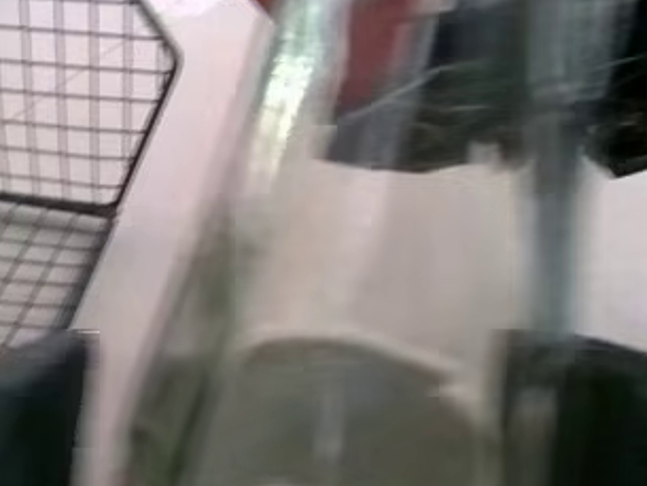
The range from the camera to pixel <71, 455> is 9 cm.
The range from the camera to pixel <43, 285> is 29 cm.
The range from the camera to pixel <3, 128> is 39 cm.
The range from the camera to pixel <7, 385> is 8 cm.
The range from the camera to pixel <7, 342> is 26 cm.
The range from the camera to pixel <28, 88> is 42 cm.
